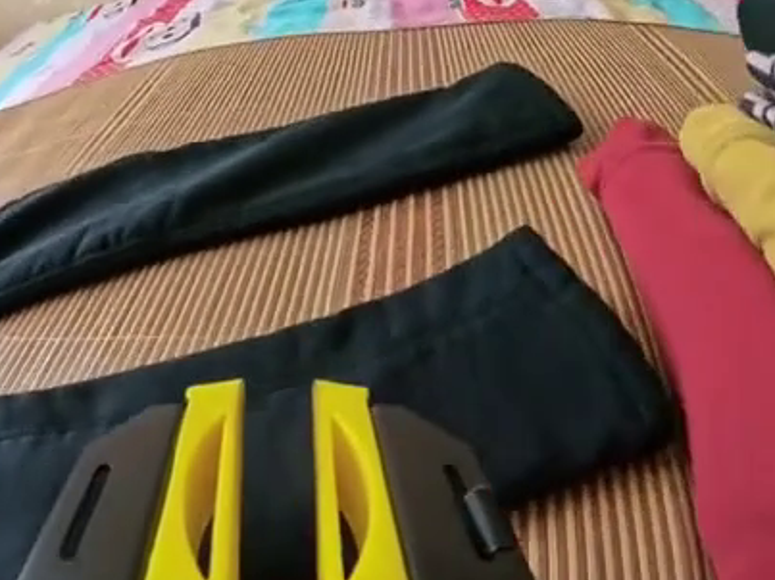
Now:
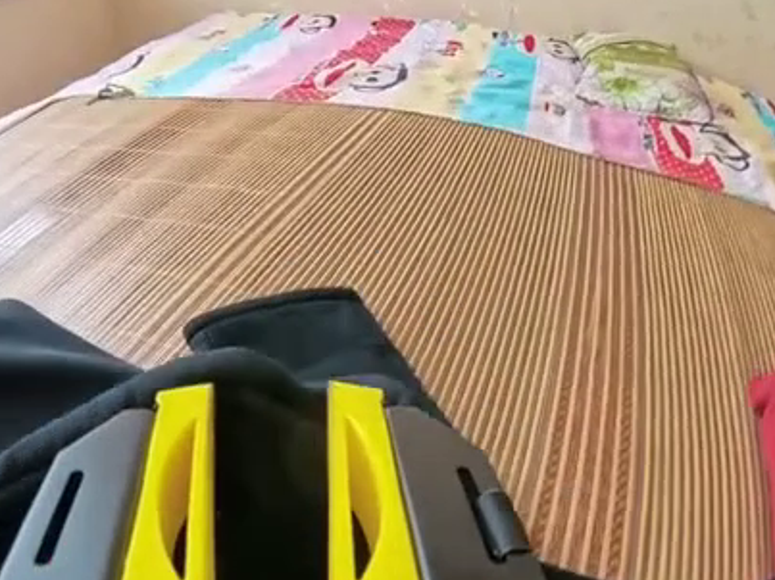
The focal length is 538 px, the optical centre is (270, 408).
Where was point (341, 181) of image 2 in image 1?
[132, 133]
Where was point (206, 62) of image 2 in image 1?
[17, 74]
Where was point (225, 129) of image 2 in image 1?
[25, 128]
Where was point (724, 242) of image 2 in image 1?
[544, 61]
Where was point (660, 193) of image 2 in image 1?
[468, 38]
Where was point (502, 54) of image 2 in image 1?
out of view
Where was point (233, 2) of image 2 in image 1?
[39, 13]
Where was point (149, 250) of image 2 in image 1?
out of view
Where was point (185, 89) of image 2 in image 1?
out of view
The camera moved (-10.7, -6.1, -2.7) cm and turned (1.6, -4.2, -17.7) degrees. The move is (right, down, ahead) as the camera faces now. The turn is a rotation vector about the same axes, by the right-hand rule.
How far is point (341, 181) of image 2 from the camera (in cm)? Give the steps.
In image 1: (132, 133)
Lens distortion: too large to triangulate
Estimated depth ≈ 63.9 cm
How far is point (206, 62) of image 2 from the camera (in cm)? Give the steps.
In image 1: (17, 74)
Lens distortion: too large to triangulate
Estimated depth ≈ 111.2 cm
